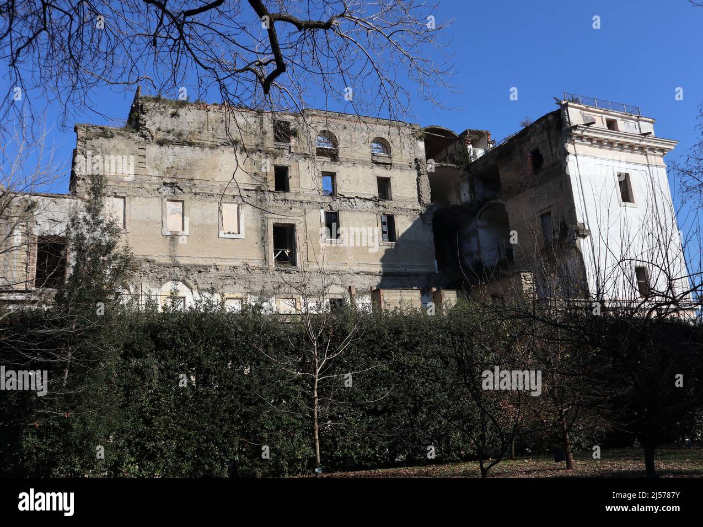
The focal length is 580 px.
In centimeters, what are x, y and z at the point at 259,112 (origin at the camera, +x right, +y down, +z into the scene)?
(-93, -153, 586)

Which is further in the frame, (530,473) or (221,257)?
(221,257)

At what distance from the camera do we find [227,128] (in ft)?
19.6

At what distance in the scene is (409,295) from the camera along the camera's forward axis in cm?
2595

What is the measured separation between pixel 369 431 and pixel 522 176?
1888 centimetres

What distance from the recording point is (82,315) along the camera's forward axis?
11.6m

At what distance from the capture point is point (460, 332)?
15.3 meters

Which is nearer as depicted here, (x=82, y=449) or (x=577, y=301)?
(x=577, y=301)

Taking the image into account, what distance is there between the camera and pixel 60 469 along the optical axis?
10813 mm

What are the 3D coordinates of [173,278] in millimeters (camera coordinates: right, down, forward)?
(-8065, 688, 26184)

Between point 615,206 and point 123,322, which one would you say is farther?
point 615,206

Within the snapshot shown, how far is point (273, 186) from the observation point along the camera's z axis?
2923 cm

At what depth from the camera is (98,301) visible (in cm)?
1259

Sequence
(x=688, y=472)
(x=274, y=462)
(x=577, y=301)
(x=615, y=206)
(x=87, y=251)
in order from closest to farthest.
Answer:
(x=577, y=301), (x=688, y=472), (x=274, y=462), (x=87, y=251), (x=615, y=206)

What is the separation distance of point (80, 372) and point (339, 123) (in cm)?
2243

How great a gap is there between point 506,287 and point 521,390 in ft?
48.6

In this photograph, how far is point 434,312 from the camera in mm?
16526

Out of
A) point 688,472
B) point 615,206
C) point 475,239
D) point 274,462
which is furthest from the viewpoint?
point 475,239

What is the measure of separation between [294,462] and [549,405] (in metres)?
5.70

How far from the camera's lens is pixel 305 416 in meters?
13.3

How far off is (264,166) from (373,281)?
315 inches

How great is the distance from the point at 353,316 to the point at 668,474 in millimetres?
7424

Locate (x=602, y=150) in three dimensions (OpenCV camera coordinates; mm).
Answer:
(11899, -5363, 27364)
